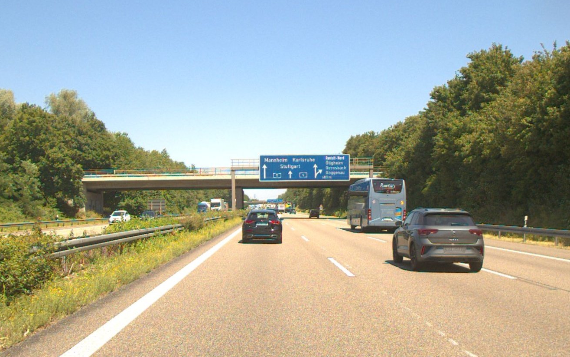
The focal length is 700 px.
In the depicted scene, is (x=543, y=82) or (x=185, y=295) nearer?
(x=185, y=295)

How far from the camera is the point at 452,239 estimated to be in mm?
16017

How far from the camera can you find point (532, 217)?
44.2 metres

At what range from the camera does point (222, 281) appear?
48.1ft

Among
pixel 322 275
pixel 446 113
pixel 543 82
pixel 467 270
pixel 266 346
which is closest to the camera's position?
pixel 266 346

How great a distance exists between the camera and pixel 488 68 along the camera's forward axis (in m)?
63.4

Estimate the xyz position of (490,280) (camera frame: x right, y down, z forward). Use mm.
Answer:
(4579, 2160, 15494)

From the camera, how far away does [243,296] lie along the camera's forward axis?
12073 mm

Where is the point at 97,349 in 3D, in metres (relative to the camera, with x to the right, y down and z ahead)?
(-2.05, 1.78, 7.59)

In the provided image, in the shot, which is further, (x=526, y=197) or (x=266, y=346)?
(x=526, y=197)

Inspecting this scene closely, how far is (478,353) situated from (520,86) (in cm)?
4612

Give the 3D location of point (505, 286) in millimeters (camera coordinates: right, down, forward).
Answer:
(4549, 2114, 14363)

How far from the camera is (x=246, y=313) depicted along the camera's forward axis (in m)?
10.2

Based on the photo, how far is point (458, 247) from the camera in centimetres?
1590

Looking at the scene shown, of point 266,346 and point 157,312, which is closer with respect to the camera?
point 266,346

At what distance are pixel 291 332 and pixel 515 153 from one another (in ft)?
134

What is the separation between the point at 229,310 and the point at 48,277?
4.18 m

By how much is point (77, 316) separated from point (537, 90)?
4168 cm

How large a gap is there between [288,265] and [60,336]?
11.1m

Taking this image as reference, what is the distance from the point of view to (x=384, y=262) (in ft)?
66.1

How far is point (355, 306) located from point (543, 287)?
16.9 ft

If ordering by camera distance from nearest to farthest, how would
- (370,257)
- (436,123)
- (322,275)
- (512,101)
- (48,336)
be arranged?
(48,336), (322,275), (370,257), (512,101), (436,123)

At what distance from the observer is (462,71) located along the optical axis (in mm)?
68915
